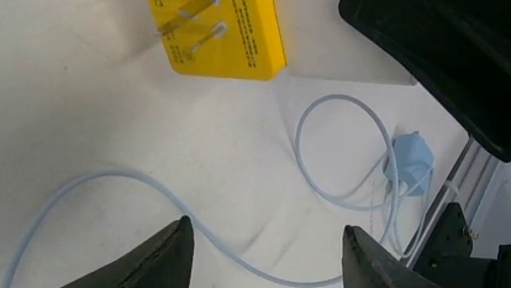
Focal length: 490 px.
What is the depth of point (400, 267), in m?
0.11
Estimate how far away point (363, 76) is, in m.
0.19
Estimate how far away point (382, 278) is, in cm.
9.8
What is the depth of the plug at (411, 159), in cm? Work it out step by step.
Physical size ≈ 4.8 cm
Edge pixels: (405, 182), (419, 134)
Size in pixels = √((419 − 405)² + (182 − 134)²) = 50 px
Distance from the camera = focal length × physical size ÷ size in pixels = 490 × 4.8 ÷ 50 = 47.0 cm
